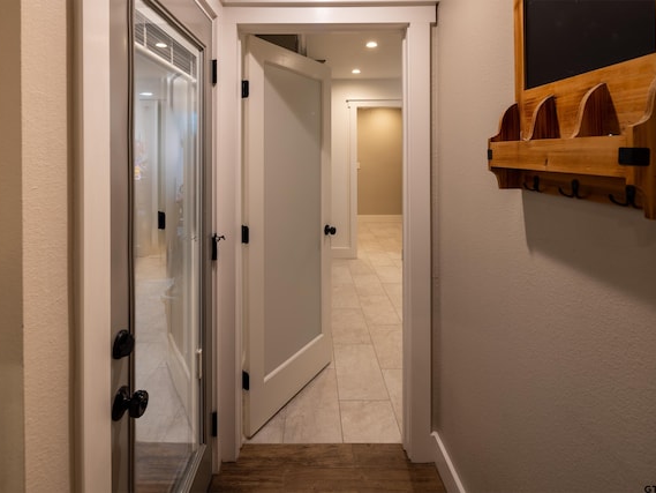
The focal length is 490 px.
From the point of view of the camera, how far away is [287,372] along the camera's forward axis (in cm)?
298

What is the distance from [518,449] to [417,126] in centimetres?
146

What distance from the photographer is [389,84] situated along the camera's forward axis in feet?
25.0

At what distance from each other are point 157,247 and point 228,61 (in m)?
1.14

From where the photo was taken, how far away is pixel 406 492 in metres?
2.20

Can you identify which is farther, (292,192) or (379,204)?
(379,204)

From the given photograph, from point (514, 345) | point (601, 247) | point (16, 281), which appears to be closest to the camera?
point (16, 281)

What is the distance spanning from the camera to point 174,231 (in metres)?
1.72

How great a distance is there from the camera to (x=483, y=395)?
5.86 feet

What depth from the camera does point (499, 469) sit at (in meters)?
1.63

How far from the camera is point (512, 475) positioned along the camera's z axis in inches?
60.0

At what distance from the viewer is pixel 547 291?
1270 millimetres

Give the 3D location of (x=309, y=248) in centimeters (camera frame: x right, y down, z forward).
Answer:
(-12, 1, 316)

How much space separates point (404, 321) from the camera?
2.49 metres

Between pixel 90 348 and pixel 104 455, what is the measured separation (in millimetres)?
260

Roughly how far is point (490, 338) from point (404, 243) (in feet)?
2.78

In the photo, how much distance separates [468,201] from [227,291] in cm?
119

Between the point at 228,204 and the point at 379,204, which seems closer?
the point at 228,204

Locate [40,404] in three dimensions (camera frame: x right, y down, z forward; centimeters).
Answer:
(-52, 28, 87)

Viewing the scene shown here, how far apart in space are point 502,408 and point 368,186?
9.97 metres

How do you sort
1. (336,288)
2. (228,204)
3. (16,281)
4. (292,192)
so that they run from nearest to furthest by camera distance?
(16,281), (228,204), (292,192), (336,288)

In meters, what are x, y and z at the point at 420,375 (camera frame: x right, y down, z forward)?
(0.45, 0.63, 2.41)

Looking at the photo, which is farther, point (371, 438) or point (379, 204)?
point (379, 204)
